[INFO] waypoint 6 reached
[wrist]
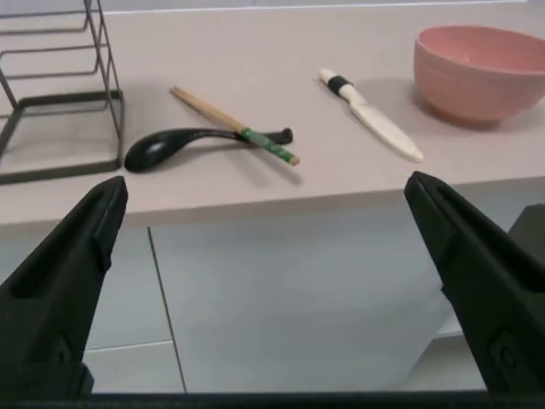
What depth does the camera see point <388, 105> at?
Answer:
45.2 centimetres
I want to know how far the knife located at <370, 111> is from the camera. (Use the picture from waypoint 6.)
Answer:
41.7 centimetres
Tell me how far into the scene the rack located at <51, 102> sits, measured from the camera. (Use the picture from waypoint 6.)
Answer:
42.0 centimetres
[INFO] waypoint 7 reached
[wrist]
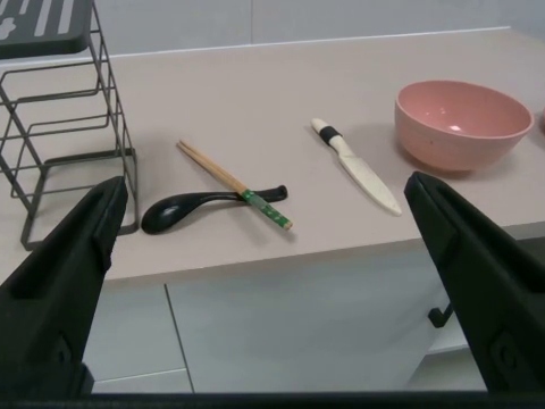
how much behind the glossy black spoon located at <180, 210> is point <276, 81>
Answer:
29.5 centimetres
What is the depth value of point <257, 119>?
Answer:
56.9 centimetres
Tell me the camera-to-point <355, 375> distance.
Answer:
64.5 centimetres
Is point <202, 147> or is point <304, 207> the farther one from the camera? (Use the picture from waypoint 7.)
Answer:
point <202, 147>
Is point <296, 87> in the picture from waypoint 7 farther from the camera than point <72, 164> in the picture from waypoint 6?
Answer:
yes
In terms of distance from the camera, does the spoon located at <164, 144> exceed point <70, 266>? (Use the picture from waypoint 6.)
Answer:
yes
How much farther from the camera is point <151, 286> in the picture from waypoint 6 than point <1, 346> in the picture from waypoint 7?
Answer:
31.2 centimetres
